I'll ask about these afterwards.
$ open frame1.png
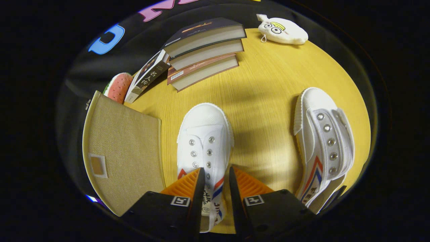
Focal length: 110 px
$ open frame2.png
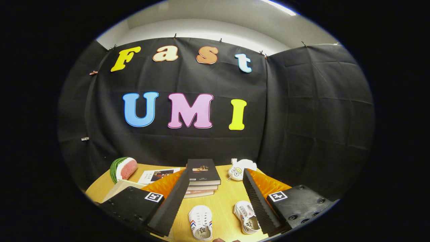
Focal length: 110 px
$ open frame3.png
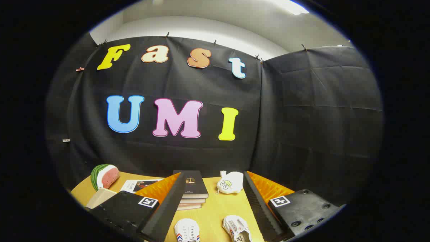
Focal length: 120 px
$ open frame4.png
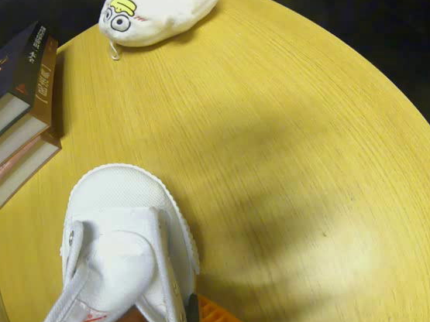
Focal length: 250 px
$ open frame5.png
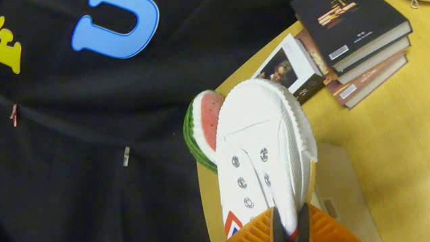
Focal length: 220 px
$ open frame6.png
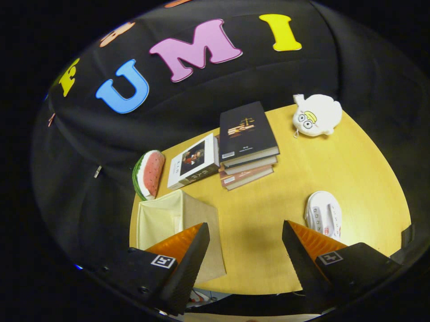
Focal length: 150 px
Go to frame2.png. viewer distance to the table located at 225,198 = 17 inches
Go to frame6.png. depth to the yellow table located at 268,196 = 16 inches
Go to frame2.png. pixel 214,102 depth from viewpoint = 34 inches
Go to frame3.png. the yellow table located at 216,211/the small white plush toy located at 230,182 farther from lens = The small white plush toy
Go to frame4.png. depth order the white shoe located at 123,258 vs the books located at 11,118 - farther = The books
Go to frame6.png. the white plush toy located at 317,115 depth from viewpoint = 15 inches
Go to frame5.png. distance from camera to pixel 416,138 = 10 inches
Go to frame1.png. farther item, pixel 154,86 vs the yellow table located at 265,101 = Pixel 154,86
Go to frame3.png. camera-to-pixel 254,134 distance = 42 inches
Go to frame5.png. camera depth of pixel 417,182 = 10 inches
